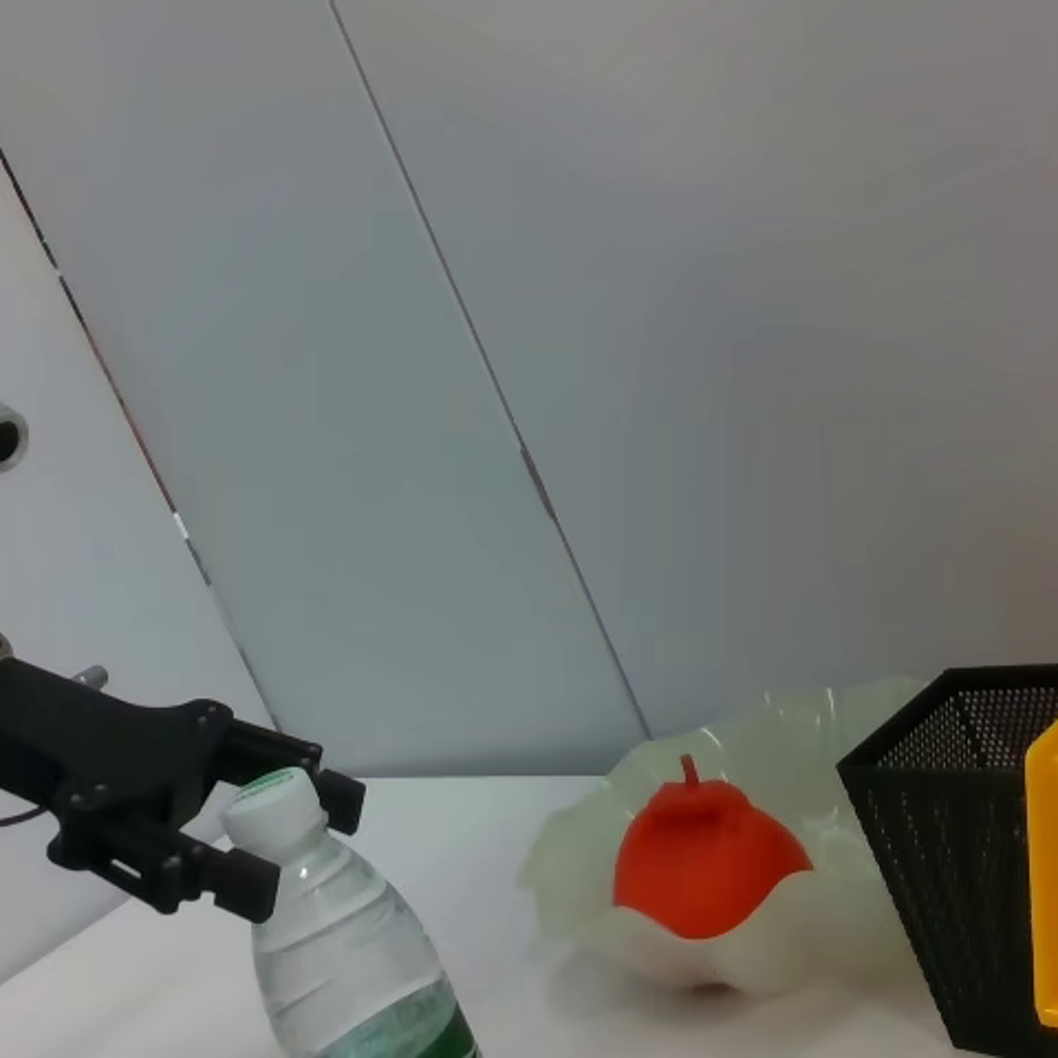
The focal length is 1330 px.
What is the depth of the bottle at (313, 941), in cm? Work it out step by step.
Physical span: about 5.3 cm
Endpoints: (257, 966), (405, 902)
Apparent span = sqrt((405 - 257)^2 + (966 - 902)^2) = 161 px
Distance from the camera = focal length * physical span / apparent span = 1330 * 5.3 / 161 = 43.8 cm
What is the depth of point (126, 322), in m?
1.04
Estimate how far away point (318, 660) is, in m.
1.06
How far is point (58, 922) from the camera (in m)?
1.01
